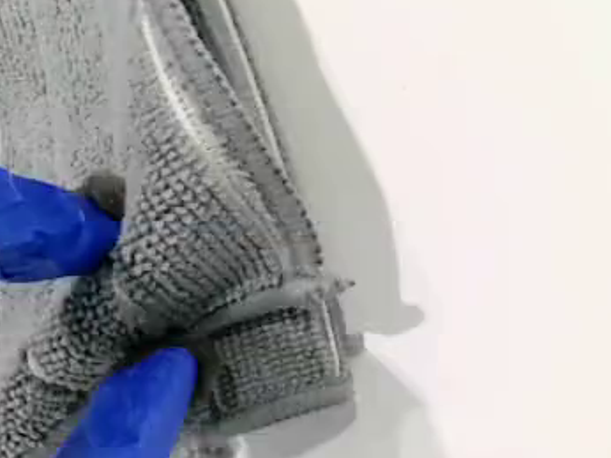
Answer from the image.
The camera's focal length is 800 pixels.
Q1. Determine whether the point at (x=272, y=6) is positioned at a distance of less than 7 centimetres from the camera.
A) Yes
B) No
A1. B) No

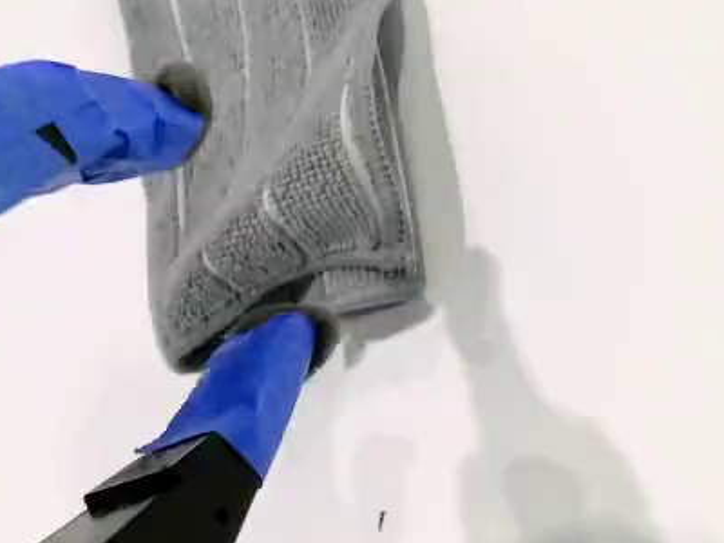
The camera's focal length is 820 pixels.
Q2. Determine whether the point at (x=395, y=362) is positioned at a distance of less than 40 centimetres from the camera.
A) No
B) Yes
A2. B) Yes

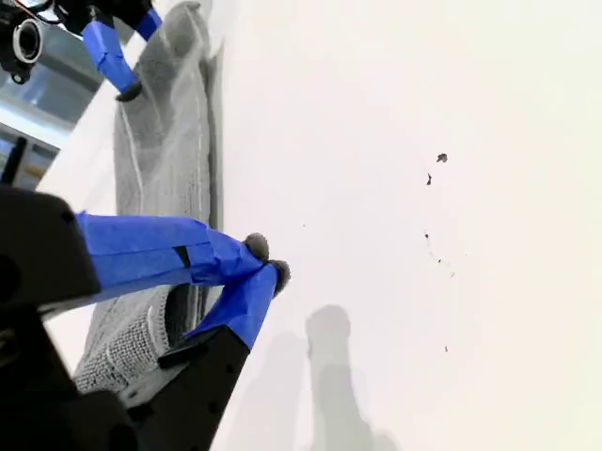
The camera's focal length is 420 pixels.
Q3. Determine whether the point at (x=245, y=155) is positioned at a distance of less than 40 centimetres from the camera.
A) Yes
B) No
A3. A) Yes

